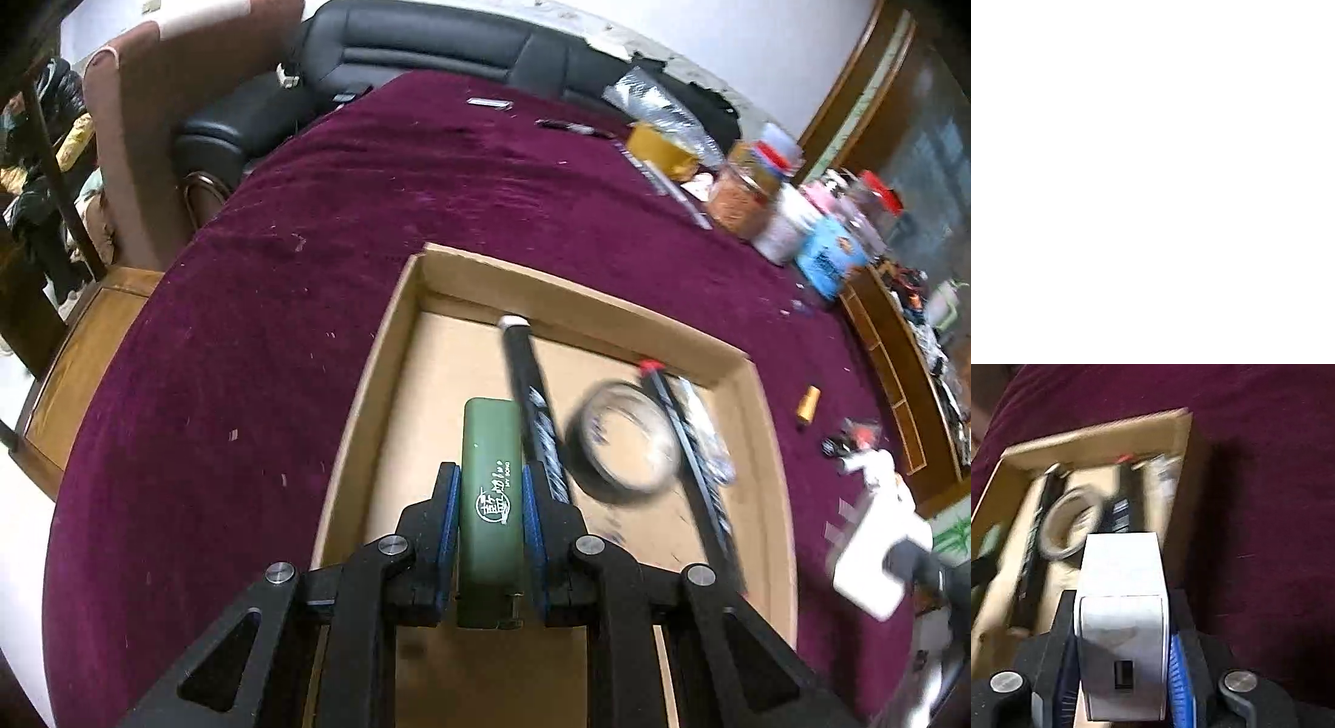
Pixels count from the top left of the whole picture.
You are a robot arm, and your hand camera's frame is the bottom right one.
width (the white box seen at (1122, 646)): 2.5 cm
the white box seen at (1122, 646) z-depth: 10.3 cm
